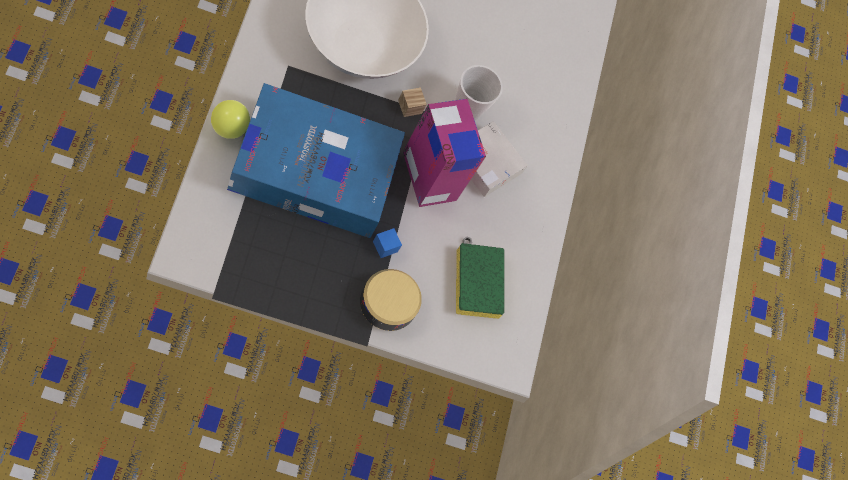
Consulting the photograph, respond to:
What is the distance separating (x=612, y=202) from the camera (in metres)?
2.430

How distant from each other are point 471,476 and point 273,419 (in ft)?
1.377

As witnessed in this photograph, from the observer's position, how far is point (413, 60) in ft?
6.346

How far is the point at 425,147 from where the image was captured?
1.843 meters

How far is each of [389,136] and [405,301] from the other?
0.821 feet

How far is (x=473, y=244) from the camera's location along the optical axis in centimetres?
188.5

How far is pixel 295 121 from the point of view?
1.846 m

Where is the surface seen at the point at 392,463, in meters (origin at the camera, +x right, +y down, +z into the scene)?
(-0.063, 0.450, 2.557)

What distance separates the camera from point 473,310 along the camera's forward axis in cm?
184.4

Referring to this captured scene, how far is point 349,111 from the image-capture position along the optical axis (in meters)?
1.946

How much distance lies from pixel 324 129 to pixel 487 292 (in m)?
0.337

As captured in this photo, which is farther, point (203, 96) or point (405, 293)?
point (203, 96)

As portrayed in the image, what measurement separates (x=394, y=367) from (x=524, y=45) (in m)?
0.840

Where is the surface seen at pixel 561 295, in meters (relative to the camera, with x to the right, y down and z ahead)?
(0.279, 0.113, 2.575)

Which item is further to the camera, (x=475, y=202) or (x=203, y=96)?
(x=203, y=96)

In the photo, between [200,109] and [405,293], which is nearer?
[405,293]

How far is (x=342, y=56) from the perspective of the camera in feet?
6.481
